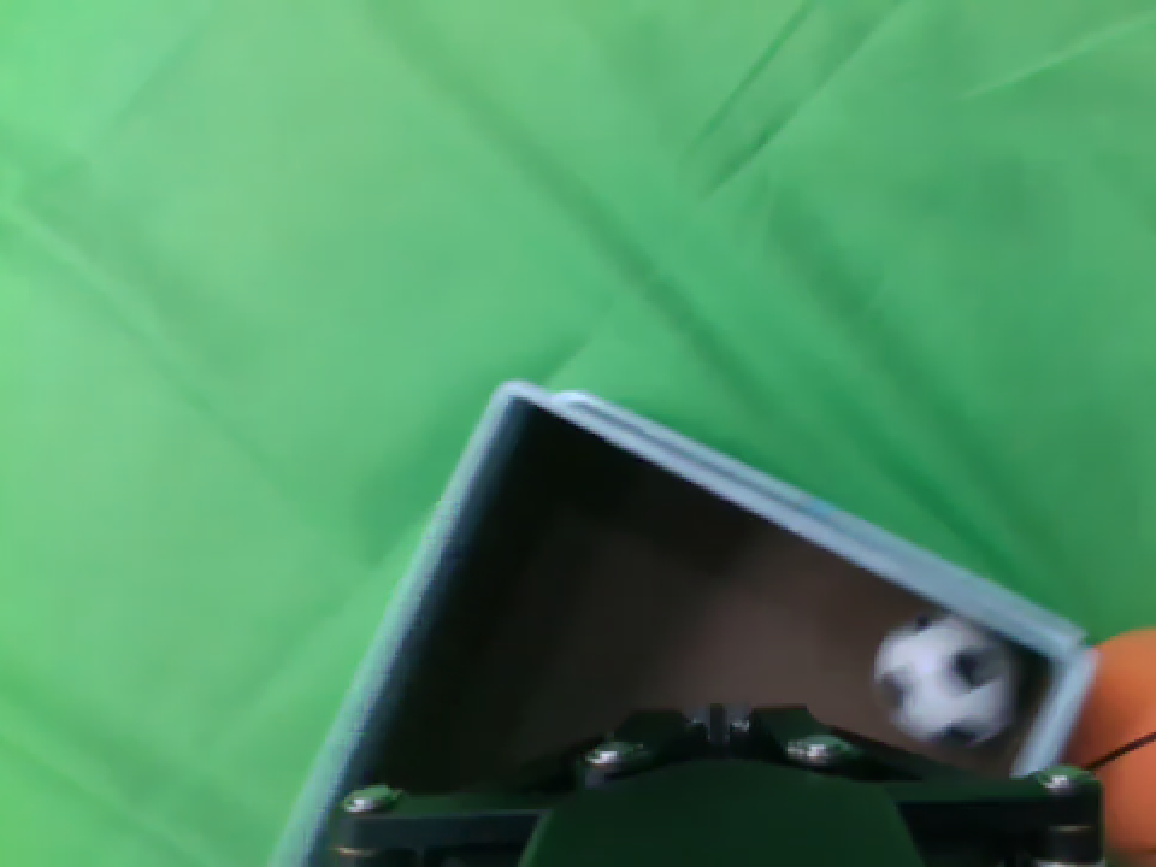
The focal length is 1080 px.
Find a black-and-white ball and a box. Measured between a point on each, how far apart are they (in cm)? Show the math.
Black-and-white ball: pixel (947, 675), depth ≈ 26.8 cm
Box: pixel (637, 579), depth ≈ 32.0 cm
Gap in the image plane ≈ 8.3 cm
Depth gap = 32.0 - 26.8 = 5.2 cm
Total distance = √(gap in the image plane² + depth gap²) = √(8.3² + 5.2²) = 9.8 cm
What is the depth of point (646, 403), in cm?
32.9
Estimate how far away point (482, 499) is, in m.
0.280
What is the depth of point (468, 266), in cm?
34.6
